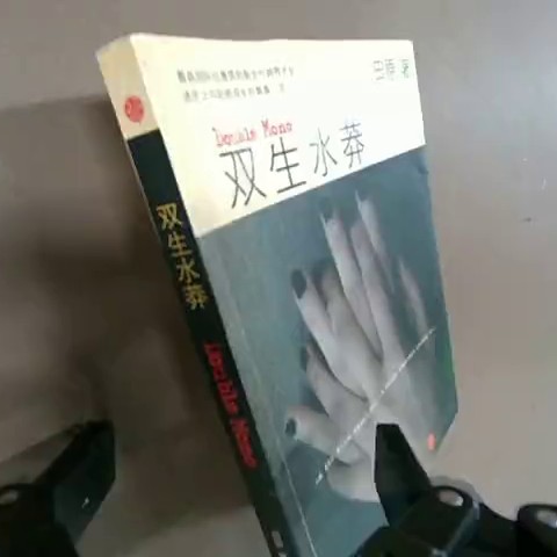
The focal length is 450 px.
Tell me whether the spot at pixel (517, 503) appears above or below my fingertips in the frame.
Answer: Below.
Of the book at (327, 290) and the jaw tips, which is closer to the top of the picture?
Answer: The book at (327, 290).
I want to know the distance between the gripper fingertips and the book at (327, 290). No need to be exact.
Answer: Approx. 6 cm.
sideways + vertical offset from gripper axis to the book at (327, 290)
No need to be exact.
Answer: 3 cm to the right, then 5 cm up.
